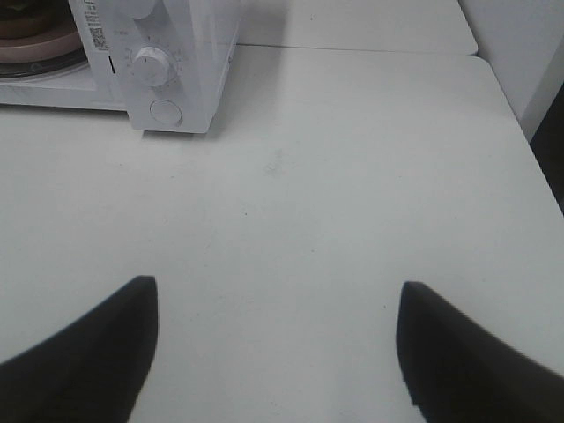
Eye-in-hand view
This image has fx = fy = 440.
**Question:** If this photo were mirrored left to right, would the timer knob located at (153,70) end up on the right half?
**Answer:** yes

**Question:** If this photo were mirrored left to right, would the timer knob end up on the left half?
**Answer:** no

